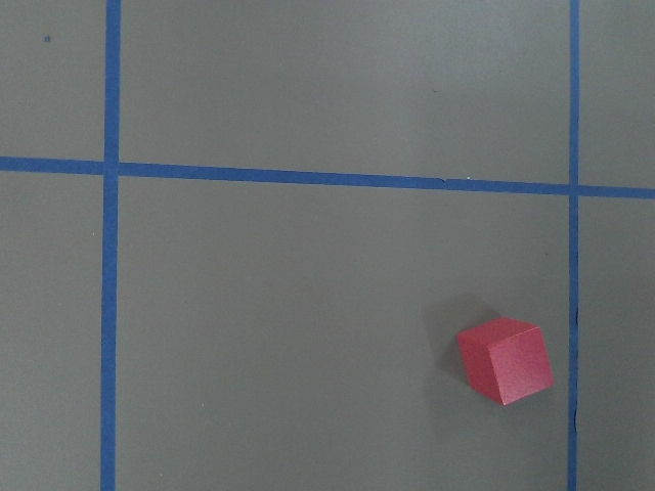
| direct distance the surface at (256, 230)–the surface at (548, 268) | 27.0 cm |
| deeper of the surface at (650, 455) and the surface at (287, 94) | the surface at (650, 455) |
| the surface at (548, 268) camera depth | 44.0 cm |
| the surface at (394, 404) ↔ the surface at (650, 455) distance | 28.1 cm |
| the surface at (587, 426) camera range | 45.0 cm |
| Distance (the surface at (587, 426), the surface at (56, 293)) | 47.6 cm |
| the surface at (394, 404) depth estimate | 40.5 cm |
